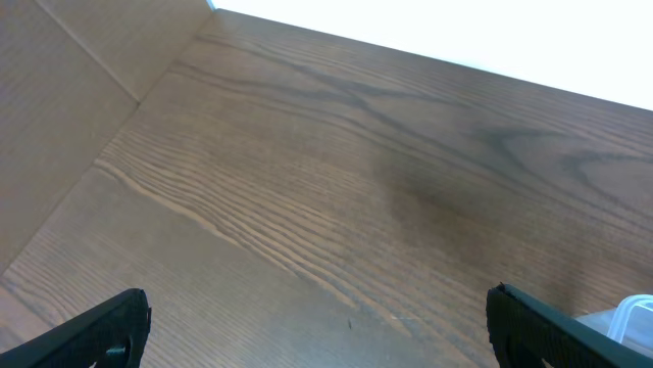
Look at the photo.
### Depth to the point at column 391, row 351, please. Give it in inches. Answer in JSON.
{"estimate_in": 13.1}

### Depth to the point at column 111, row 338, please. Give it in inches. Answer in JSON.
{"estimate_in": 3.1}

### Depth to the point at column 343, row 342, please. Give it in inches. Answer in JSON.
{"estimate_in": 13.5}

